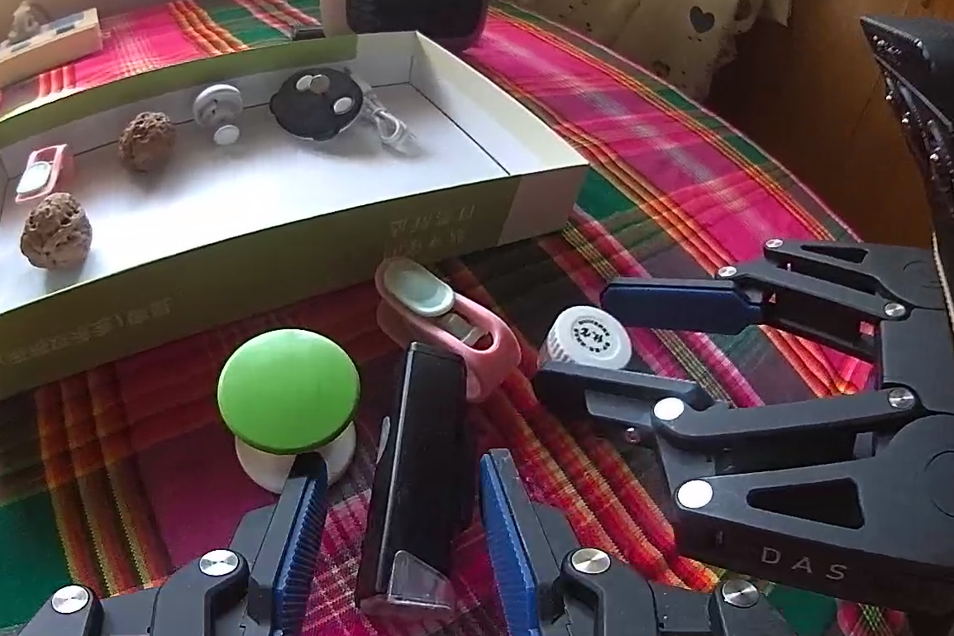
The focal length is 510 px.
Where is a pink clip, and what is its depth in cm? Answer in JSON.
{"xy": [422, 308], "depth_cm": 14.5}
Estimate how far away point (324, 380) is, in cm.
11.8
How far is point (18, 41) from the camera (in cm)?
28.7
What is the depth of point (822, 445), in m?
0.085
